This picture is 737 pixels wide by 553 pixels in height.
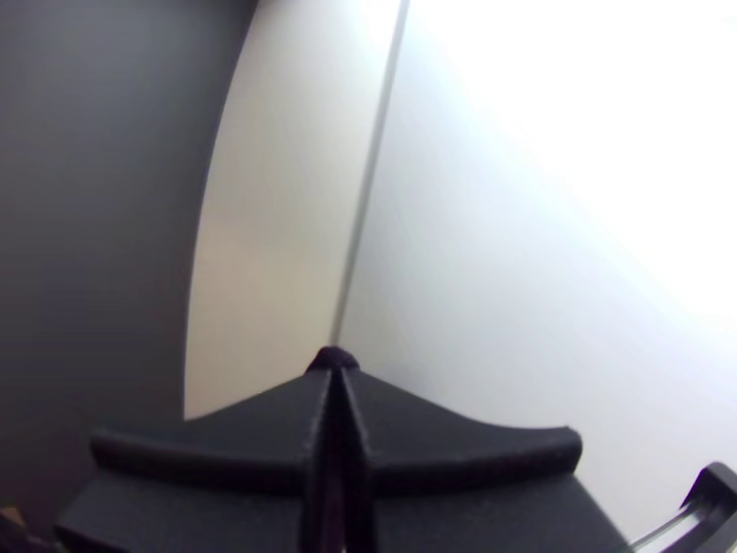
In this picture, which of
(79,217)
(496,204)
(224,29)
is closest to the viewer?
(496,204)

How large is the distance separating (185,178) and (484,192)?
809 millimetres

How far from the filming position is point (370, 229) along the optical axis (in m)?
0.694

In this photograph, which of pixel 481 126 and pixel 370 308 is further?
pixel 370 308

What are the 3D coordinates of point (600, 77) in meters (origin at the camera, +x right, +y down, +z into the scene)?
(0.424, -0.352, 0.454)

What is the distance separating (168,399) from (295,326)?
629mm

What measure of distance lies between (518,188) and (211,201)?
32.92 inches

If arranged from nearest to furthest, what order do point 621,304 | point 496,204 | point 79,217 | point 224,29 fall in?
point 621,304 < point 496,204 < point 79,217 < point 224,29

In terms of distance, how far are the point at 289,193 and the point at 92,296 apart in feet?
1.978

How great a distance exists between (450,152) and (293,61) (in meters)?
0.521

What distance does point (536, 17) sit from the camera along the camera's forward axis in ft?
1.637

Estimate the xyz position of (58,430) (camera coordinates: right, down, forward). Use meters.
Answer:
(-0.892, 0.454, 0.656)

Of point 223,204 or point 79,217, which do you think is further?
point 223,204

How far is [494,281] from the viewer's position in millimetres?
574

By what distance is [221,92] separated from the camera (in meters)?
0.903

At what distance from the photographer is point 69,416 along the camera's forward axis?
68.7 centimetres

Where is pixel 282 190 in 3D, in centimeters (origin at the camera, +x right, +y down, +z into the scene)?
(-20.5, -20.7, 81.5)

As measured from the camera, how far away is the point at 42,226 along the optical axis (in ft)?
1.881

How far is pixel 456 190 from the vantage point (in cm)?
60.6

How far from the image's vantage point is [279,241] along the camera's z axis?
819 mm

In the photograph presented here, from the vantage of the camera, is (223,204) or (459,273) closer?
(459,273)

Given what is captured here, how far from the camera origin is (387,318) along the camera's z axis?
0.677 meters

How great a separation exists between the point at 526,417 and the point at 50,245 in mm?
1104
